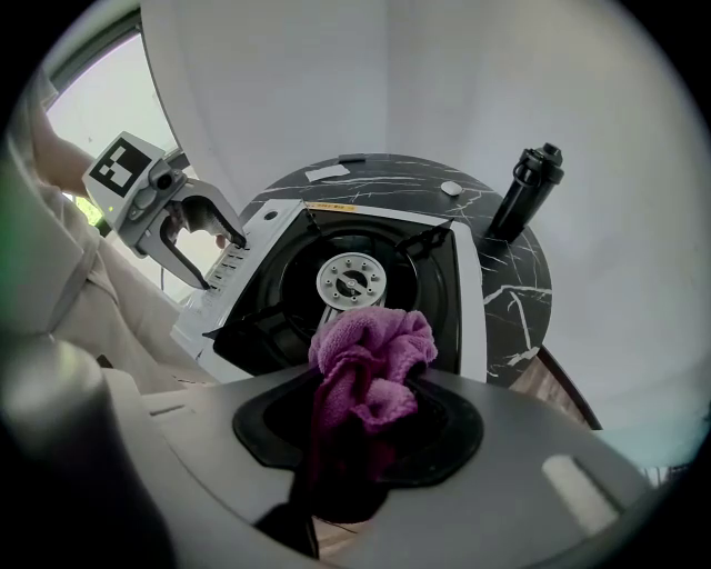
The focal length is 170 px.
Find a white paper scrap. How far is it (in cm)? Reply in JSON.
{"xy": [331, 170], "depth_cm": 49.3}
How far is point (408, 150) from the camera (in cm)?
82.1
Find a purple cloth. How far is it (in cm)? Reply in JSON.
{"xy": [363, 352], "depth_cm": 8.5}
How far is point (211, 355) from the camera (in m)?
0.12
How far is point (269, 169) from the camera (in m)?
0.61
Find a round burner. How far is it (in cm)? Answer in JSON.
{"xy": [359, 281], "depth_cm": 16.9}
